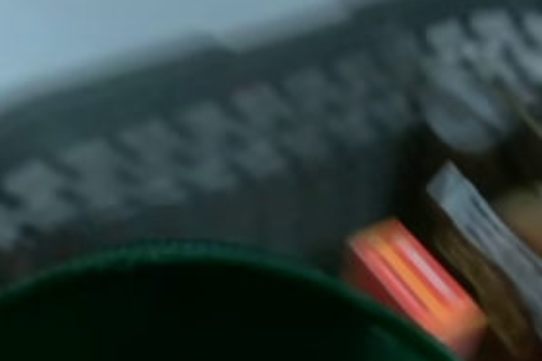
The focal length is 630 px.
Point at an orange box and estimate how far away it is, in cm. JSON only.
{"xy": [396, 271], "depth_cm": 36.5}
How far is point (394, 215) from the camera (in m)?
0.516
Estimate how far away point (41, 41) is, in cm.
50.6
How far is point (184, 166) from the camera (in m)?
0.398
